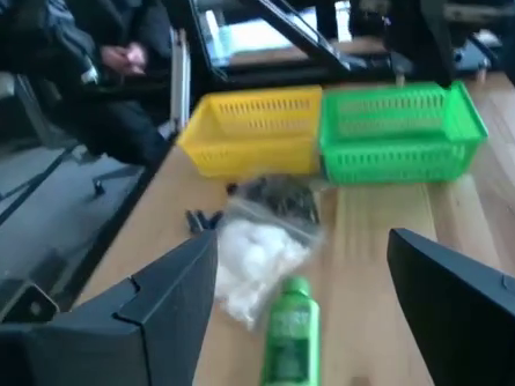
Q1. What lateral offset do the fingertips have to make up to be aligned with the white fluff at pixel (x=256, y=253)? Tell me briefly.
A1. Roughly 2.5 centimetres left for the white fluff at pixel (x=256, y=253).

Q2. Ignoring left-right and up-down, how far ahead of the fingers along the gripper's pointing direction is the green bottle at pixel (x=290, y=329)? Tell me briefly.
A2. 10.5 centimetres more.

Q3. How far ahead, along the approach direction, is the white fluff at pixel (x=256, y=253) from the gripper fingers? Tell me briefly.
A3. Around 16.9 centimetres to go.

